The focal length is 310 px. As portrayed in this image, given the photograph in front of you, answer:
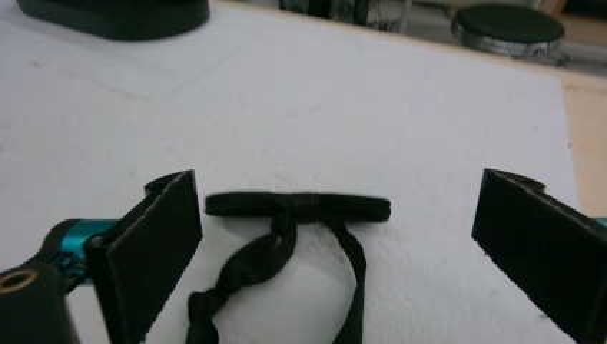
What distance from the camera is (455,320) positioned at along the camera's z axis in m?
0.149

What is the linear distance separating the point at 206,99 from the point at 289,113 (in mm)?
78

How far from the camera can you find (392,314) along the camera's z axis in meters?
0.151

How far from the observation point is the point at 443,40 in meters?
1.999

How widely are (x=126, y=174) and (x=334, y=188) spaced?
14.3 cm

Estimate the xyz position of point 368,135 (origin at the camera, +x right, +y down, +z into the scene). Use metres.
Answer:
(0.052, -0.028, 0.247)

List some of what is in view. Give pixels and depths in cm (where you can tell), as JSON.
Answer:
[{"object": "black bow tie", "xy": [297, 208]}, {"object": "white desk", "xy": [344, 108], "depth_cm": 27.3}]

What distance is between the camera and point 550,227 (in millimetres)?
72

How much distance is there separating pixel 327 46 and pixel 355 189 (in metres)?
0.221

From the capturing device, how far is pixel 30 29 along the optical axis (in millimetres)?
384

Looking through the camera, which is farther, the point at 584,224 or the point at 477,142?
the point at 477,142

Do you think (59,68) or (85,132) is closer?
(85,132)

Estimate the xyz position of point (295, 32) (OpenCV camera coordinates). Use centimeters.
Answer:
(-1.0, -17.5, 39.0)

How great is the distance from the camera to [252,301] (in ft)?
0.507

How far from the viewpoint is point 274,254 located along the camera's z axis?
15.9cm

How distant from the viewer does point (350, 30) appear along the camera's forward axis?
0.398 m

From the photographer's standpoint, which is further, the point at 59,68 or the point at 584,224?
the point at 59,68

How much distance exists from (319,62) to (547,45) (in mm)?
910
